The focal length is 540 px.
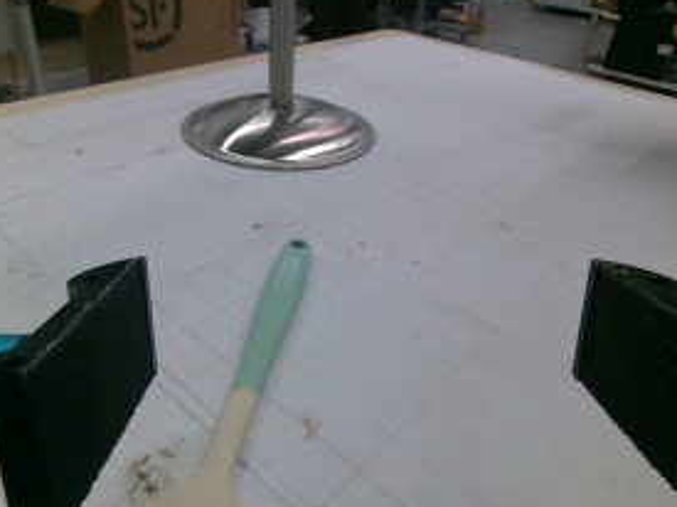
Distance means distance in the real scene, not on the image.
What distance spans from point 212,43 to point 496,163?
187.2cm

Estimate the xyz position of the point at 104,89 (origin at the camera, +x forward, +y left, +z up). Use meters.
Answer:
(0.467, 0.209, 0.146)

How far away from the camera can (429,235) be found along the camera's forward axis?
309 mm

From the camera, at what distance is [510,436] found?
19.6 centimetres

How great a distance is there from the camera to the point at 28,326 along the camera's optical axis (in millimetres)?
216

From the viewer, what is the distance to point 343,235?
300 millimetres

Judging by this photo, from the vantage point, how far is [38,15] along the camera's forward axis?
229.5 centimetres

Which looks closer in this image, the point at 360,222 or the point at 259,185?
the point at 360,222

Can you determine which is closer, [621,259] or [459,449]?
[459,449]

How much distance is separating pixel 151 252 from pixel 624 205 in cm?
30.3

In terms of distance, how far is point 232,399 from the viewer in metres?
0.195

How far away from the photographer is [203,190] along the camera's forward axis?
1.076ft

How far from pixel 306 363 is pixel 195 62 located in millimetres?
2003

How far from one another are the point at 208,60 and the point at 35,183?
1.881 meters

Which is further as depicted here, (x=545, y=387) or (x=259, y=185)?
(x=259, y=185)

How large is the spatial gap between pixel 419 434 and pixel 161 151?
0.889 ft

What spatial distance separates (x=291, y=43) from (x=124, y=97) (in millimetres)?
168

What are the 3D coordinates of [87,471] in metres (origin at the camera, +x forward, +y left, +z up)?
(0.073, 0.035, -0.031)

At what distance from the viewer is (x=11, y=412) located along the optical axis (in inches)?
2.38

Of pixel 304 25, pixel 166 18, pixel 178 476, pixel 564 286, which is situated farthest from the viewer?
pixel 304 25

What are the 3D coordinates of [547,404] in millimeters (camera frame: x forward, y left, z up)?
(210, -81, -59)

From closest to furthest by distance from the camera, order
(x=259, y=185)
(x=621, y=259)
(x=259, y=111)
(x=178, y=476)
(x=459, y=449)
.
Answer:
(x=178, y=476) < (x=459, y=449) < (x=621, y=259) < (x=259, y=185) < (x=259, y=111)

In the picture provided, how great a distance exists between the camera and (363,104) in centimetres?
49.3
